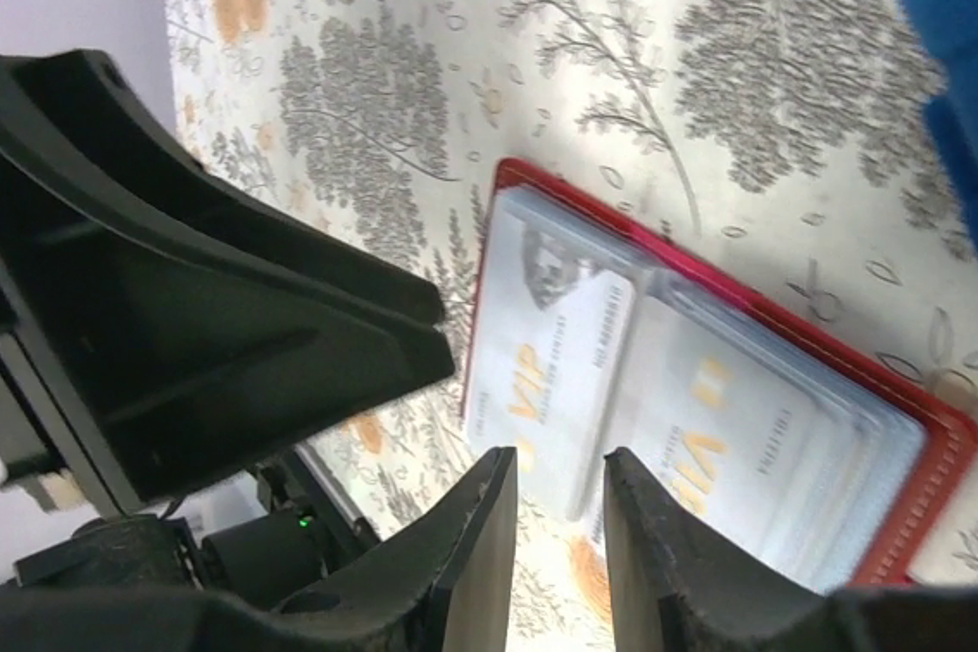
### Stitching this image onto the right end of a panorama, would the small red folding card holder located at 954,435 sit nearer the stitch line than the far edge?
no

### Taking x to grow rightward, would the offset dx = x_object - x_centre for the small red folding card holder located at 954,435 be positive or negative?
positive

